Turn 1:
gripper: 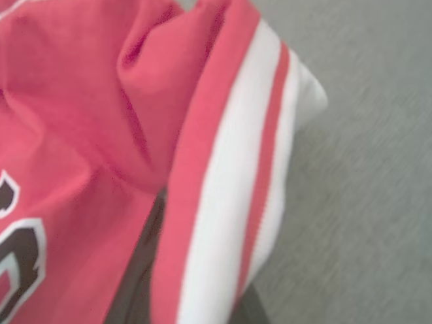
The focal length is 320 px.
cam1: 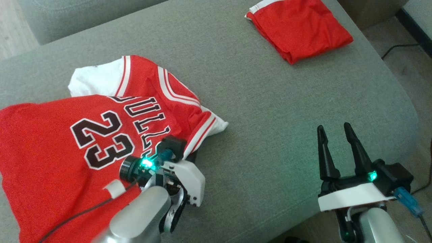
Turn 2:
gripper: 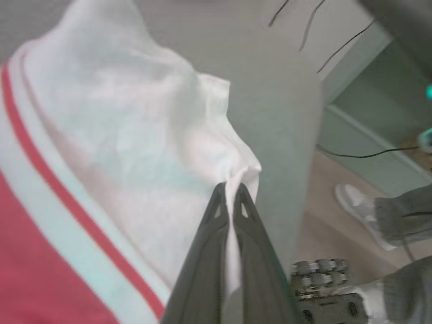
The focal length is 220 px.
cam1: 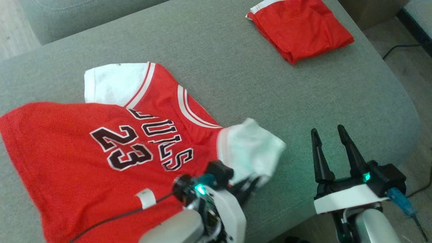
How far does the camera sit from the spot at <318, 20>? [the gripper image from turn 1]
21.8 cm
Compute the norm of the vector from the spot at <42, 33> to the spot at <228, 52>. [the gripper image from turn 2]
19.8 cm
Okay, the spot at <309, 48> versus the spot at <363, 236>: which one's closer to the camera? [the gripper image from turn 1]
the spot at <363, 236>
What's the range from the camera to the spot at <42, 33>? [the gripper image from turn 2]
16.1 cm
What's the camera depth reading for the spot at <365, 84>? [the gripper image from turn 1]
19.4 cm
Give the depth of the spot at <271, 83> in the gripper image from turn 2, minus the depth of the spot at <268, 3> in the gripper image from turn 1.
9.0 cm
